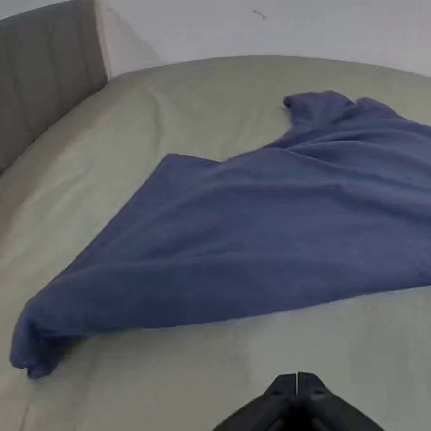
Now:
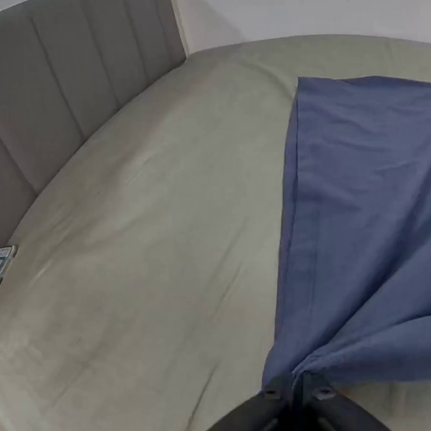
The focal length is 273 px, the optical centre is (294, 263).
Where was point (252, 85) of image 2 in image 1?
[138, 119]
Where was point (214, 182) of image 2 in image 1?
[70, 226]
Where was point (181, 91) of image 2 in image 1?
[84, 124]
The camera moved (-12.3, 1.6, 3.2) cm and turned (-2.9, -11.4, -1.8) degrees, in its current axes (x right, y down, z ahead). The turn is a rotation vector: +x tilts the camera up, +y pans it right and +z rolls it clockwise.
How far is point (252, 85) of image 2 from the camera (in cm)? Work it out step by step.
Same point in image 1: (138, 119)
Lens distortion: too large to triangulate
Depth by eye ~ 41.8 cm
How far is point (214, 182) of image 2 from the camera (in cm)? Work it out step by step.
Same point in image 1: (70, 226)
Lens distortion: too large to triangulate
Depth by eye ~ 25.2 cm
